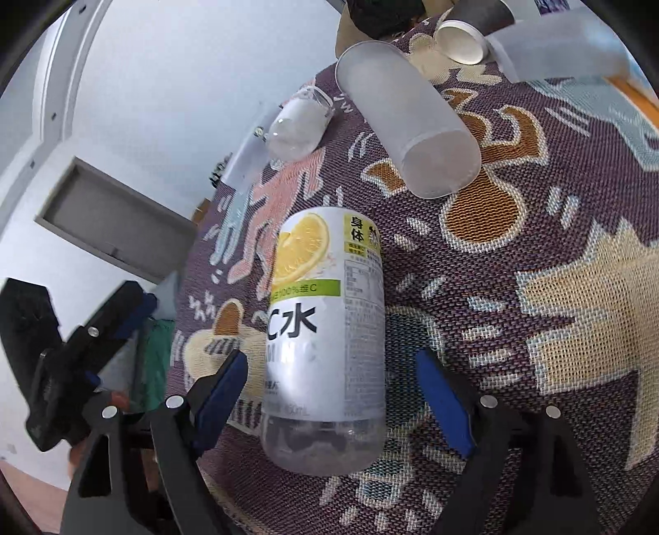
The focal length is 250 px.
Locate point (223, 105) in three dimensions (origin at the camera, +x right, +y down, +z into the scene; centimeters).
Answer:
(-78.5, -130.5, 142.0)

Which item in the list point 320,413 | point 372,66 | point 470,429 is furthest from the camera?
point 372,66

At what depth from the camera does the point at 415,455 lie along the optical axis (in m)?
0.105

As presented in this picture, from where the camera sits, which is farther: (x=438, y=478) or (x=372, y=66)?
(x=372, y=66)

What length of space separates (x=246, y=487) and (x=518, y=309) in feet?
0.817

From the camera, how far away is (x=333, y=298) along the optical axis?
10.8cm

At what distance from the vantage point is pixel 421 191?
0.484ft

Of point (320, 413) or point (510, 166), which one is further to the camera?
point (510, 166)

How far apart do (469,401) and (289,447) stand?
7.3 cm

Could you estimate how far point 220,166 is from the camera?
182.2cm

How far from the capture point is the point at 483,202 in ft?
0.432

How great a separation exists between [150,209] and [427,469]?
9.726 feet

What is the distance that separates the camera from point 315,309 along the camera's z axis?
0.107 meters

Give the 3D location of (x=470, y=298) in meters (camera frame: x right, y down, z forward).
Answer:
(0.075, 0.009, 0.119)

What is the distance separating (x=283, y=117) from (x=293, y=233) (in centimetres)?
23.7

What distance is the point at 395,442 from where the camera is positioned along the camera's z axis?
115 millimetres

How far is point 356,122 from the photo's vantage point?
0.878ft

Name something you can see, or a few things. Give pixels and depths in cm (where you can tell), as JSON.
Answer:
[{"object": "lemon label", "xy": [325, 329], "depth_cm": 10.4}, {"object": "patterned cloth", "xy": [556, 255]}]
